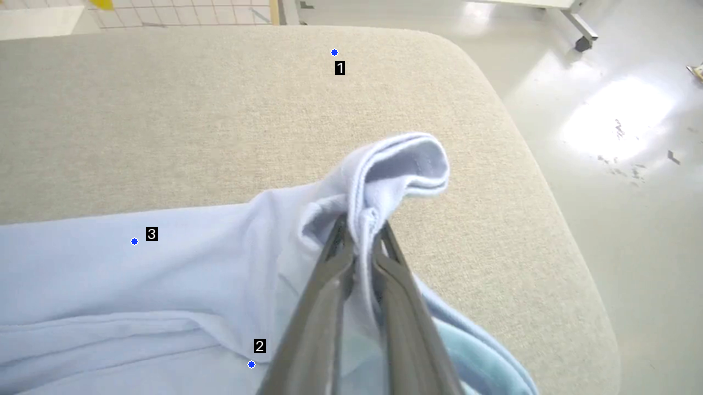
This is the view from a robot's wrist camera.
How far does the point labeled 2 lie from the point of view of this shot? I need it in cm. 15.9 centimeters
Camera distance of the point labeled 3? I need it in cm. 17.2 centimeters
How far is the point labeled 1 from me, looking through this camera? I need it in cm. 32.1 centimeters
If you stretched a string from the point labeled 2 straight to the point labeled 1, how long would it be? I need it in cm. 31.8 centimeters
